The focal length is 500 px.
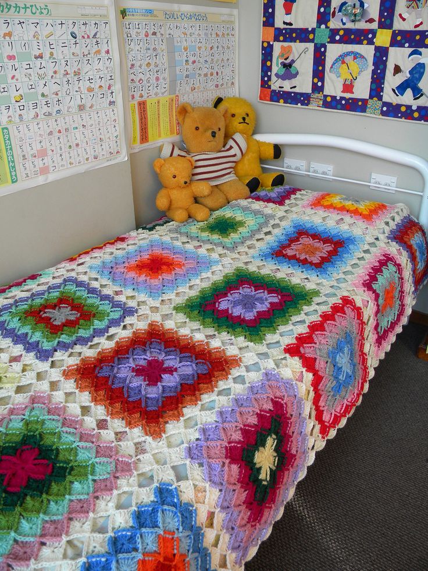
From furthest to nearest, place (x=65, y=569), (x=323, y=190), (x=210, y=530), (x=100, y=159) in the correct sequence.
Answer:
1. (x=323, y=190)
2. (x=100, y=159)
3. (x=210, y=530)
4. (x=65, y=569)

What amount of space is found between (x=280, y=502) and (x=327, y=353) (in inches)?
15.0

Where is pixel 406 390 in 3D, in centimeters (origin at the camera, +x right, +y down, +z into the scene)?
(75, 41, 194)

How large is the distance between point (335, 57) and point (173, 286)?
125 centimetres

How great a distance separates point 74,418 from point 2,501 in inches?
8.9

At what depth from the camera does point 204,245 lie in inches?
69.2

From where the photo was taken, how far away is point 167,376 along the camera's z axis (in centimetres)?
114

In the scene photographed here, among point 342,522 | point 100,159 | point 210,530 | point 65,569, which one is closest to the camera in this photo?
point 65,569

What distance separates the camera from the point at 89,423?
1016 millimetres

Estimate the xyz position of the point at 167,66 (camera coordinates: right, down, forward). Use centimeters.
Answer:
(-18, -86, 197)

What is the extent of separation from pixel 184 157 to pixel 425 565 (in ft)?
5.16

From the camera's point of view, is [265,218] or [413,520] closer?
[413,520]

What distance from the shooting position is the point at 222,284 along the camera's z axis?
59.5 inches

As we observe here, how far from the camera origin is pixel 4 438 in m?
0.94

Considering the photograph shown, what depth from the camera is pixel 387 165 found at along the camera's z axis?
2.09 m

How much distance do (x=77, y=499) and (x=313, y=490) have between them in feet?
2.97

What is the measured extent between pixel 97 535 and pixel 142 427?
0.78ft

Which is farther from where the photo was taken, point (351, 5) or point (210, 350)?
point (351, 5)

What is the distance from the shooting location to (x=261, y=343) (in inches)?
49.4

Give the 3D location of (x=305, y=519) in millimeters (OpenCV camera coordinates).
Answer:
(263, 675, 1440)

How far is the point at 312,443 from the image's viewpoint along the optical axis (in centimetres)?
124

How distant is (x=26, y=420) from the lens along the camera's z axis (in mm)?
998
